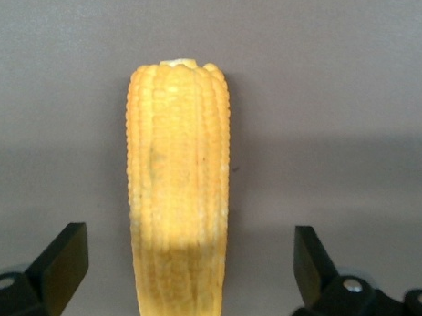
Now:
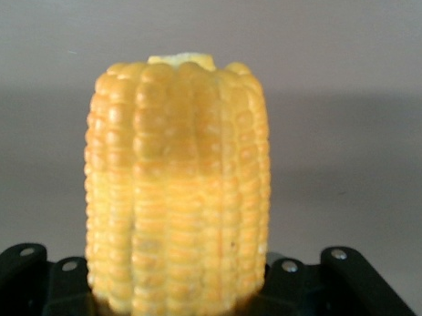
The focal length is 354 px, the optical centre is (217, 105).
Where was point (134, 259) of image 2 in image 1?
moved
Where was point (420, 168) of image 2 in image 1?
[347, 127]
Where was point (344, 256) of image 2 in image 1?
on the gripper
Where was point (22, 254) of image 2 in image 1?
on the gripper
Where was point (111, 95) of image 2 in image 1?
moved
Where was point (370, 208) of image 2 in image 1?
[274, 198]
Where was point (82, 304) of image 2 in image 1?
on the gripper
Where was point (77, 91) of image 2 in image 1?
out of view
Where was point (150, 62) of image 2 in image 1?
moved
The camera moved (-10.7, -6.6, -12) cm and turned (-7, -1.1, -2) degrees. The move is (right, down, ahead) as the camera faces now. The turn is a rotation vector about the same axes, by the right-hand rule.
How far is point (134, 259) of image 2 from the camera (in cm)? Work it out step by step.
Same point in image 1: it moved, so can't triangulate
Estimated depth ≈ 8.7 cm
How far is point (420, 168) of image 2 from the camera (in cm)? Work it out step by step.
Same point in image 1: (347, 127)
Lens distortion: small
With the camera's turn undone = (347, 127) rotated by (7, 1.1, 2) degrees = (355, 88)
Disparity in y = 88 - 168 = -80 px
Pixels from centre = 88 - 105 = -17 px
Depth = (focal length × move down - pixels from centre × move ahead) / disparity = (354 × (-6.6) - (-17) × (-12)) / (-80) = (-2336.4 - 204) / (-80) = -2540.4 / (-80) = 31.8 cm
